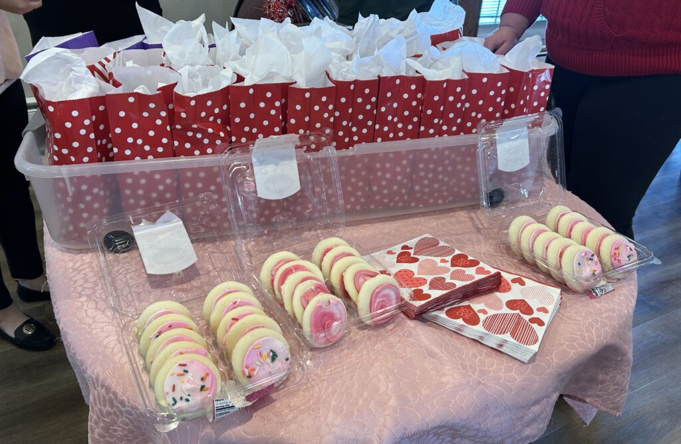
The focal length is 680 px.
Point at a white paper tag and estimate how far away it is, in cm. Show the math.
Pixel: (164, 245)
Endpoints: (145, 221), (183, 269)
Size in pixels = sqrt((183 - 145)**2 + (269 - 221)**2) = 61 px
Actual size ~ 8.0 cm
Distance = focal length * actual size / size in pixels = 680 * 8.0 / 61 = 89.2 cm
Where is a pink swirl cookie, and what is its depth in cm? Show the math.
Pixel: (187, 383)
Endpoints: (154, 393), (219, 373)
Size in pixels = sqrt((219 - 154)**2 + (393 - 373)**2) = 68 px
Actual size ~ 6.8 cm
Distance = focal length * actual size / size in pixels = 680 * 6.8 / 68 = 68.0 cm
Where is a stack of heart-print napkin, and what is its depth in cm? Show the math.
Pixel: (434, 274)
Endpoints: (365, 257), (499, 286)
Size in pixels = sqrt((499 - 365)**2 + (286 - 257)**2) = 137 px
Actual size ~ 17.4 cm
Distance = focal length * actual size / size in pixels = 680 * 17.4 / 137 = 86.4 cm
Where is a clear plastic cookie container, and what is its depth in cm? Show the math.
Pixel: (189, 292)
Endpoints: (134, 213), (231, 409)
Size in pixels = sqrt((231 - 134)**2 + (409 - 213)**2) = 219 px
Actual size ~ 27.9 cm
Distance = focal length * actual size / size in pixels = 680 * 27.9 / 219 = 86.6 cm
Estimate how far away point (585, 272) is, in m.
0.859
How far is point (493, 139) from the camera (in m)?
1.010
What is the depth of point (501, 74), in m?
0.995
